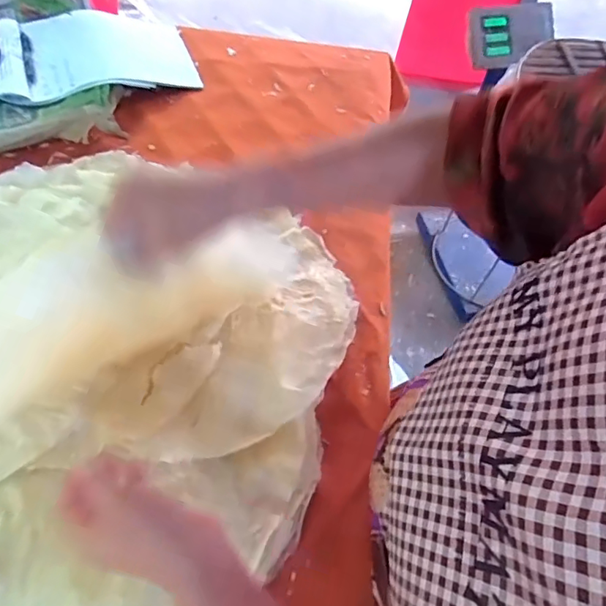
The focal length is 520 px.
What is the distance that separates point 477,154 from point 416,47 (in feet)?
5.559

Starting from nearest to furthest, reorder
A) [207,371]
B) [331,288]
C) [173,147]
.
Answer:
[207,371]
[331,288]
[173,147]

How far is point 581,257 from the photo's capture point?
270mm

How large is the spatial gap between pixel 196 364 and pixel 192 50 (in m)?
0.657

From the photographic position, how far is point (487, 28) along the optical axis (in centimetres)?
130.5

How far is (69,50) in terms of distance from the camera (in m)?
0.847

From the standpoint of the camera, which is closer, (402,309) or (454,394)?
(454,394)

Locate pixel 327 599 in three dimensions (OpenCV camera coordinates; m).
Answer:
(0.024, 0.283, 0.517)

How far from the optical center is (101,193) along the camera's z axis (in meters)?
0.692

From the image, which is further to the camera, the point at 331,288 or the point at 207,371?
the point at 331,288

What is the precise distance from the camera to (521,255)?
1.337 ft

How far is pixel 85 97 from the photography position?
79.4 cm

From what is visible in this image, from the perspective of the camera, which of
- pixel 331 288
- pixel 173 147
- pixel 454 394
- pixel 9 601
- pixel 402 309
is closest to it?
pixel 454 394

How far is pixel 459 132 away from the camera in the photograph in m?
0.381

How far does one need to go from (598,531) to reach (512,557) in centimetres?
4.9

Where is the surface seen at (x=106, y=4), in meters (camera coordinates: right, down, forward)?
(-0.845, -1.285, 2.175)

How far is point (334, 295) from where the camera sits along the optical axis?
0.646 m

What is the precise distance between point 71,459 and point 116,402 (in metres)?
0.067

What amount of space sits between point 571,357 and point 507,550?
9.1cm

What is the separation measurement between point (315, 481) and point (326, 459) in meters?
0.035

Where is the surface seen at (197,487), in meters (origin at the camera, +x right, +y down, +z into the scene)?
(-0.105, 0.182, 0.529)

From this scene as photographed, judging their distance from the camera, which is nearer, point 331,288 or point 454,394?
point 454,394

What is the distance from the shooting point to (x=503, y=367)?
0.288m
